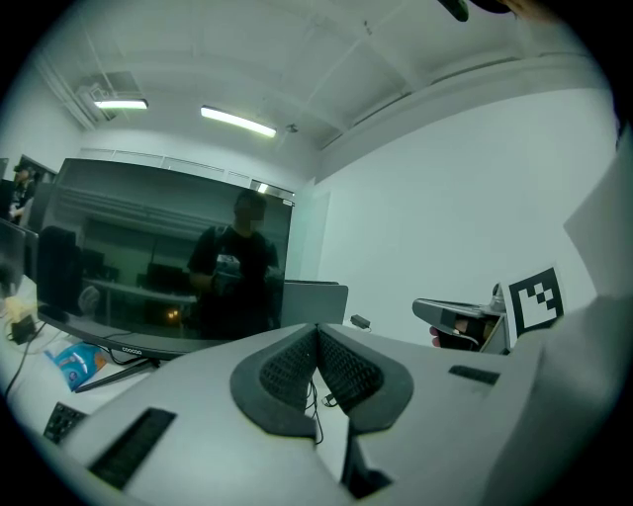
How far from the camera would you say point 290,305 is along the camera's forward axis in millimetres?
465

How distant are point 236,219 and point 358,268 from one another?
5.758 ft

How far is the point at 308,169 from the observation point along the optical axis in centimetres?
360.2

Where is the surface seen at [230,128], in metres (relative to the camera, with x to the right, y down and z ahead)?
(-1.907, -2.742, 2.497)

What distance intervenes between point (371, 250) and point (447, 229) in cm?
86.7

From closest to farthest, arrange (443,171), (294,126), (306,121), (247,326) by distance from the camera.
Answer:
(247,326) → (443,171) → (294,126) → (306,121)

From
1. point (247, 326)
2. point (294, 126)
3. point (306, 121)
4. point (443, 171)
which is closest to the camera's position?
point (247, 326)

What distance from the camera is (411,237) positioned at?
53.57 inches

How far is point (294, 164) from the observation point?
339.3cm

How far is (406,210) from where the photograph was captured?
1.437 m

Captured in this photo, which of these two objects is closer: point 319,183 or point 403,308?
point 403,308

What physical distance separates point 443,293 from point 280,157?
3.914 metres

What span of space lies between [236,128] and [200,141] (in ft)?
2.842

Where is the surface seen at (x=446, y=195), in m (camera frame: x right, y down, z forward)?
(1.205, -0.528, 1.084)

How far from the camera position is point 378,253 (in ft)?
5.503

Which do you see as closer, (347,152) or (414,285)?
(414,285)

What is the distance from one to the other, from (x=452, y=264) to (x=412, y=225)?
54.1cm

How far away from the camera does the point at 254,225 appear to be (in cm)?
32.8

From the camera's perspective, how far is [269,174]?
3.083 meters

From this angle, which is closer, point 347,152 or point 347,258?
point 347,258

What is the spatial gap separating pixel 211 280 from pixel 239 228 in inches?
4.99

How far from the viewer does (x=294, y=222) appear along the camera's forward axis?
3439mm

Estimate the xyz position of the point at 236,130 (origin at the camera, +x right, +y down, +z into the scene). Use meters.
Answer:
(-1.788, -2.719, 2.574)
